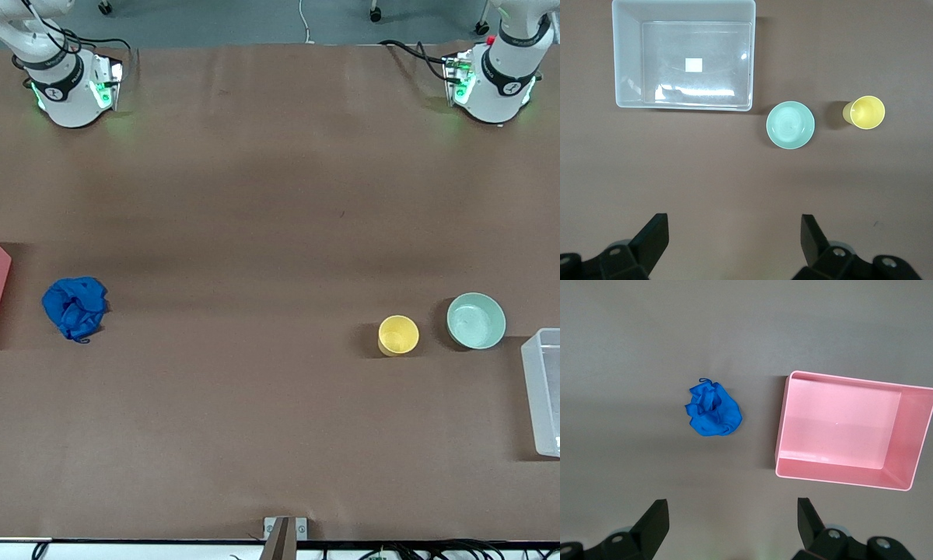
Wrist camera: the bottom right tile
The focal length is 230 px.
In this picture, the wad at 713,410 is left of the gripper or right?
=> Left, judging by the image.
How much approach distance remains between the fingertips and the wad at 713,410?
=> 40.2 cm or so.
